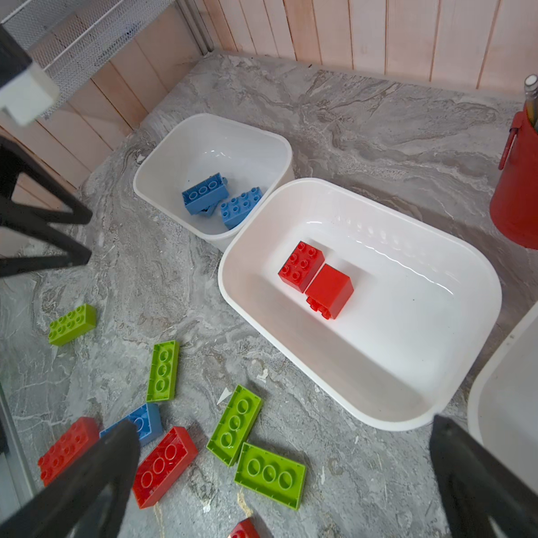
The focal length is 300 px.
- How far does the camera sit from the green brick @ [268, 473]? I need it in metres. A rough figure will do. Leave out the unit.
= 0.28
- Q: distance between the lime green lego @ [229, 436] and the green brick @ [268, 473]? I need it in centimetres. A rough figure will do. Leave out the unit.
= 5
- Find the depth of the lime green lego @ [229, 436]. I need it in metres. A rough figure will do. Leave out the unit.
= 0.31
